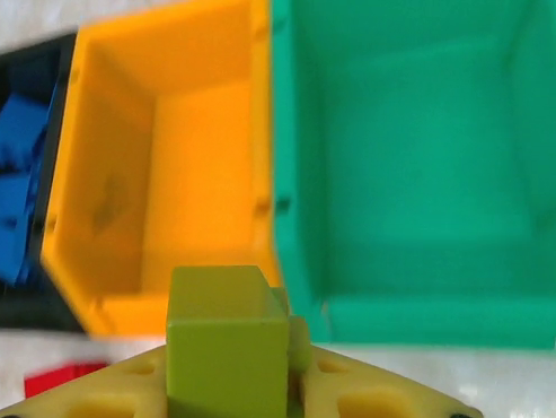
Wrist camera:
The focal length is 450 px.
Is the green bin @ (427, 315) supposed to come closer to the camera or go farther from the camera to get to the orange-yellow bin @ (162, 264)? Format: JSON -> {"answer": "farther"}
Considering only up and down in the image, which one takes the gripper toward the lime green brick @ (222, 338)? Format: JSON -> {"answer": "up"}
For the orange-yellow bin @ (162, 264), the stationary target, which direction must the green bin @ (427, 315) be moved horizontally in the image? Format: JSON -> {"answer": "left"}
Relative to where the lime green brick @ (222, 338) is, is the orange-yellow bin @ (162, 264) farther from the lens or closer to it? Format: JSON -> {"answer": "farther"}
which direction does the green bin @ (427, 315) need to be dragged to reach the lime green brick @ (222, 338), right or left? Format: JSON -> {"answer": "left"}
